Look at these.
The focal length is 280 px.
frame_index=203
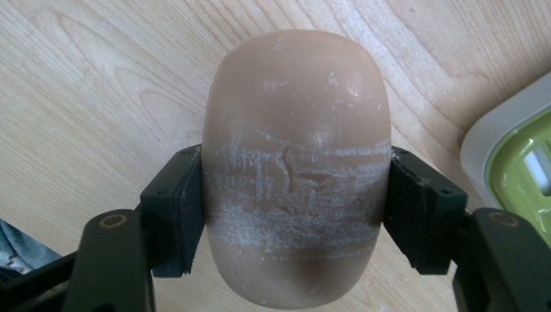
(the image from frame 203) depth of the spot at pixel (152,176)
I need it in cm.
Maybe 15.9 centimeters.
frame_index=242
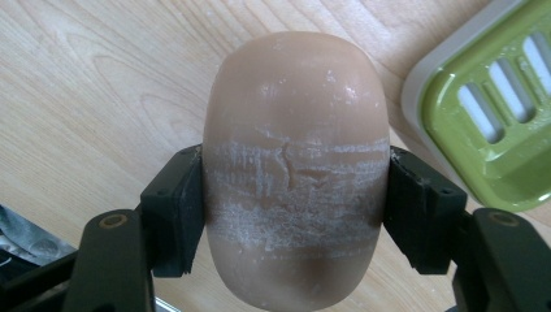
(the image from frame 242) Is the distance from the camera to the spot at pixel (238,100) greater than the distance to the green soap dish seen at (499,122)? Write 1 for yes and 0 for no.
0
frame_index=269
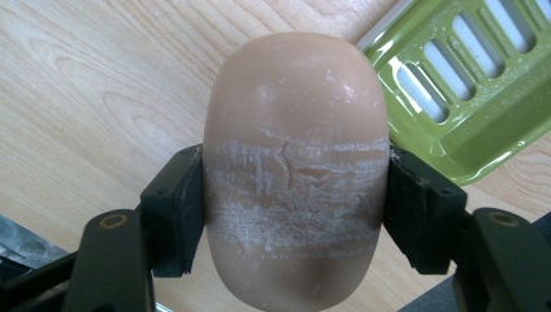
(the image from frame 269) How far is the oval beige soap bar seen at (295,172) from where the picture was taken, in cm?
That's 7.4 centimeters.
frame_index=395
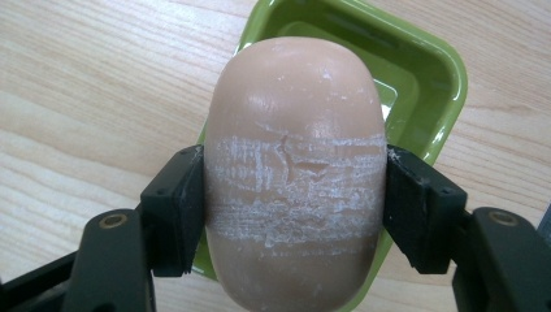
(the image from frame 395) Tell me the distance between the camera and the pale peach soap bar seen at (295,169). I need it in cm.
It's about 7.3 centimeters away.
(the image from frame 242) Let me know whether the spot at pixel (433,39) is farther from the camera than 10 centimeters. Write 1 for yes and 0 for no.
1
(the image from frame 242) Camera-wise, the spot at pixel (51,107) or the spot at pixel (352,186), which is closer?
Pretty sure it's the spot at pixel (352,186).
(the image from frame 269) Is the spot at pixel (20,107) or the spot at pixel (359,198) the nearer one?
The spot at pixel (359,198) is nearer.
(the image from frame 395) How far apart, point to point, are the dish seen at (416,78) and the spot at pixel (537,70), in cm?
The distance is about 7.3 centimeters.
